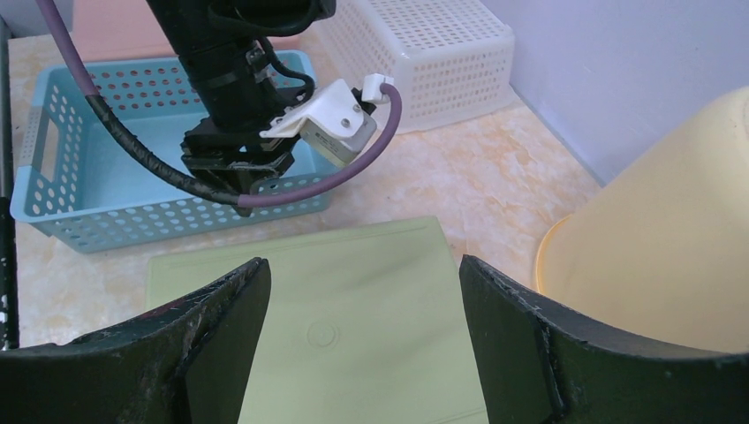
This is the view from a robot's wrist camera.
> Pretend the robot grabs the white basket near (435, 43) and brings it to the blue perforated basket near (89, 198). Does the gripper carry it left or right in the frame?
left
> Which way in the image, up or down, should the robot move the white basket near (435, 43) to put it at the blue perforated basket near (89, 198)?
down
